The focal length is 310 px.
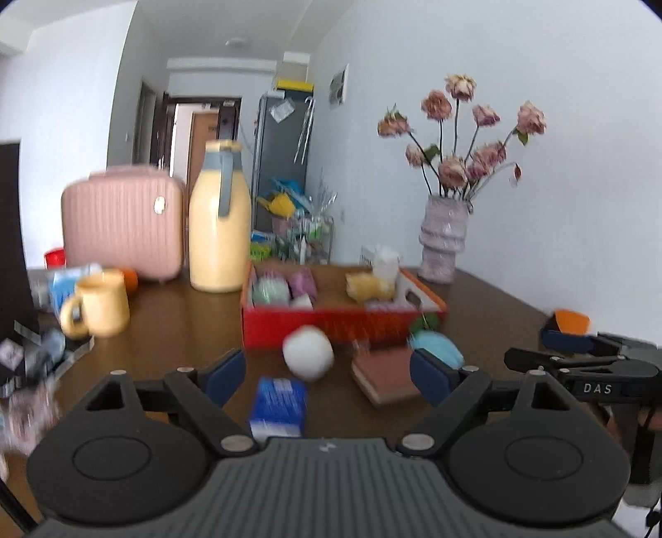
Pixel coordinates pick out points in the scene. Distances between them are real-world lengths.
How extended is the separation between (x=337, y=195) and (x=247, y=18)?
2301mm

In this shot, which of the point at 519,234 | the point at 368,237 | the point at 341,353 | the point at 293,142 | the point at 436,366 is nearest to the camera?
the point at 436,366

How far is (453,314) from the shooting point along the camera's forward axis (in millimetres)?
641

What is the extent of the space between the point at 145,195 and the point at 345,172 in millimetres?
1763

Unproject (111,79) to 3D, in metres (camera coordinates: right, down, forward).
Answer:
(-1.950, -1.762, 1.820)

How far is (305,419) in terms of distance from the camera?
0.324 m

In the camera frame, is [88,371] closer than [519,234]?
Yes

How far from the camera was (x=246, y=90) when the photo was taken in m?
4.003

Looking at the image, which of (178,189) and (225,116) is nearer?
(178,189)

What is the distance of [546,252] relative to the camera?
2.266 feet

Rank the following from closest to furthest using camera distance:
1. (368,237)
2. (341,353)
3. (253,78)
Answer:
(341,353), (368,237), (253,78)

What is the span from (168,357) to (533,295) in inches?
34.63

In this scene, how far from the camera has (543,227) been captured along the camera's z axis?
27.47 inches

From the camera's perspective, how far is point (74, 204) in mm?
486

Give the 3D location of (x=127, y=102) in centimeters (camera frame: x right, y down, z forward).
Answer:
(-205.6, -177.4, 228.2)

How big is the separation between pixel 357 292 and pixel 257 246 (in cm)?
250.4

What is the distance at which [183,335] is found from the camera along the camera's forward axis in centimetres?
45.1

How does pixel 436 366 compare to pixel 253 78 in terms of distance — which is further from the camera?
pixel 253 78

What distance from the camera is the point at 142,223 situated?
56.6cm

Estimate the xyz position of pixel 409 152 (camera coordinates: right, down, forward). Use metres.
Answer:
(0.225, -0.347, 0.804)

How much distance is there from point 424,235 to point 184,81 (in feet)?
15.389

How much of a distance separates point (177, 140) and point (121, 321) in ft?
15.916

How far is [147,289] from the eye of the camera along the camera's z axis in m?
0.590
